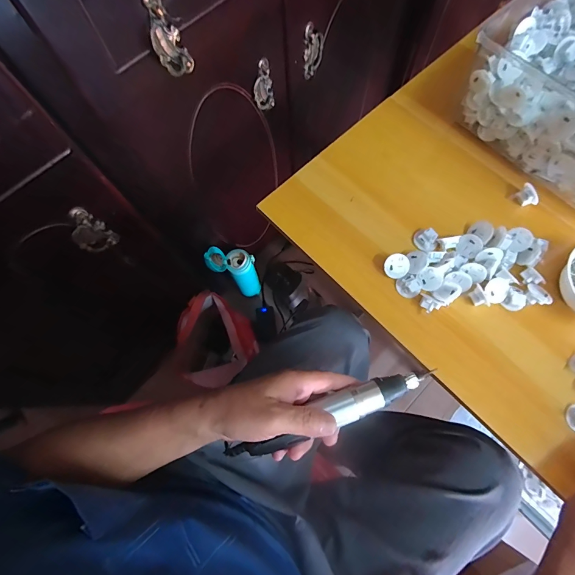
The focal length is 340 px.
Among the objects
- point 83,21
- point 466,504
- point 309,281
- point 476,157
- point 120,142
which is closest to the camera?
point 83,21

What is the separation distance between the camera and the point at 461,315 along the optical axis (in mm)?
446

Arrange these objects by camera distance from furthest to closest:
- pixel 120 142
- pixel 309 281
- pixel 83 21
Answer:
1. pixel 309 281
2. pixel 120 142
3. pixel 83 21

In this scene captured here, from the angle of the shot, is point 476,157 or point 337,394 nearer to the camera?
point 337,394

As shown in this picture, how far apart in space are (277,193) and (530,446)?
1.477ft

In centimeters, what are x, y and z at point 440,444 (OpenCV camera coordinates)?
(20.4, 21.0, 45.1)

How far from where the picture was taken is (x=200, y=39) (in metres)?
0.392

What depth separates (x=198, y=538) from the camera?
327 mm

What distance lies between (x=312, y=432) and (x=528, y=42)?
0.533 metres

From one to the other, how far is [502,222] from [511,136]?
0.385ft

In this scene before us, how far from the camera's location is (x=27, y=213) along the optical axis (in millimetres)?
392

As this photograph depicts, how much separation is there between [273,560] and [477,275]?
420mm

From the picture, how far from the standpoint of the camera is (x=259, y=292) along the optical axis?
0.972 m

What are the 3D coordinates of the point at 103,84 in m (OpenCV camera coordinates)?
(-0.200, -0.221, 0.369)

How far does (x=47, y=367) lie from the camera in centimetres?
71.3

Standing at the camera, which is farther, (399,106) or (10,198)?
(399,106)

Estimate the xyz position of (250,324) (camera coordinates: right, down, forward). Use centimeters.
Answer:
(-10.2, 10.4, 94.2)

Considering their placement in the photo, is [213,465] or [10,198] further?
[213,465]

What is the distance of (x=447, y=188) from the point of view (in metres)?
0.513

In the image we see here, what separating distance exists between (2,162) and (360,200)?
16.54 inches

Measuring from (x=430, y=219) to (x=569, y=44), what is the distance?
26.1cm

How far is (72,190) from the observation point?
0.415 m

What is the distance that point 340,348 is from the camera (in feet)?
1.528
